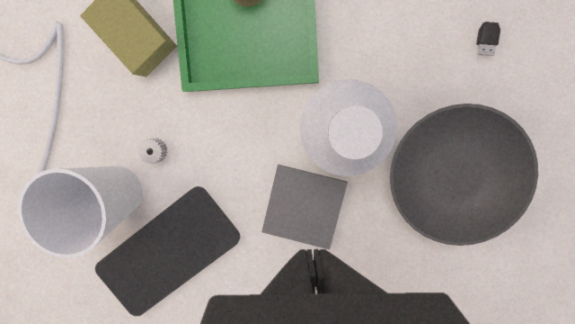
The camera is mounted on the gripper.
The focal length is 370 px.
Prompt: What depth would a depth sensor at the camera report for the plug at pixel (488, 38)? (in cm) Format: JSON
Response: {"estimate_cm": 33.4}

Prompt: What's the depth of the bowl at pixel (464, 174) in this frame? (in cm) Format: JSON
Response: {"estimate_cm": 35.8}

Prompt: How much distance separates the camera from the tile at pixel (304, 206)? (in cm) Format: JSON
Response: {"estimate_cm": 37.2}

